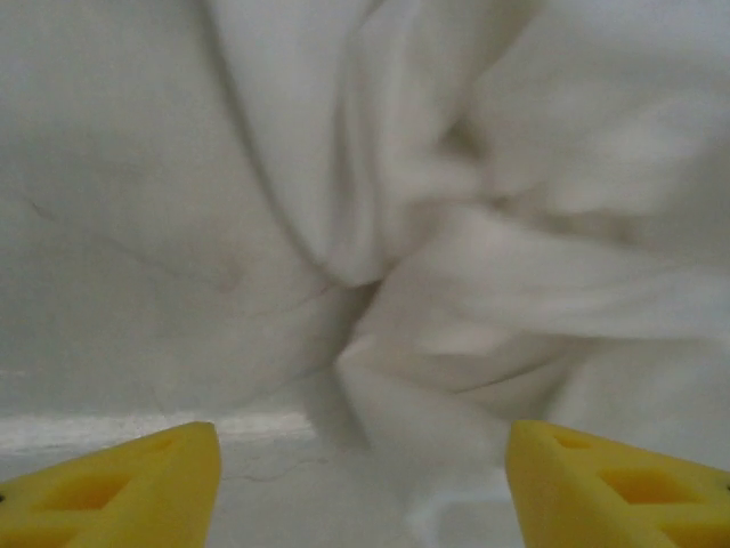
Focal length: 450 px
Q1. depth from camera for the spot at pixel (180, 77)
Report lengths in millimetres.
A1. ~125 mm.

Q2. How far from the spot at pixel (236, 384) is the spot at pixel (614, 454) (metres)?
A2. ~0.115 m.

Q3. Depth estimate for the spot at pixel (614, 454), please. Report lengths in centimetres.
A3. ~7.3 cm.

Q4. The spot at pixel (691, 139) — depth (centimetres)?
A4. ~12.3 cm.

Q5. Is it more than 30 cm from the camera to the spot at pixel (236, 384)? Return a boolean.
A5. False

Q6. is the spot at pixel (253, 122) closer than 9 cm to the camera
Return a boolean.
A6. False

